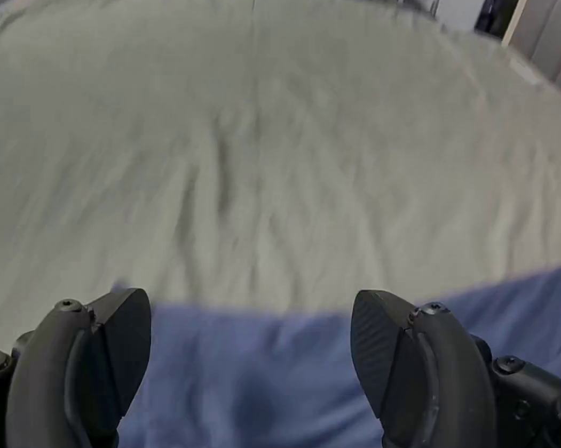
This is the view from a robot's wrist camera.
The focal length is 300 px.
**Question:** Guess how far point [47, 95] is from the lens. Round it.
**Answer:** Approximately 11 inches.

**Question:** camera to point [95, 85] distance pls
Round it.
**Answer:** Approximately 12 inches.

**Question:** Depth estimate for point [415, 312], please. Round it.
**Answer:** Approximately 4 inches.

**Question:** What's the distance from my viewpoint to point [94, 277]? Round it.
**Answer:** Approximately 8 inches.

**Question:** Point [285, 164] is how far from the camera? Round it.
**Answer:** Approximately 12 inches.

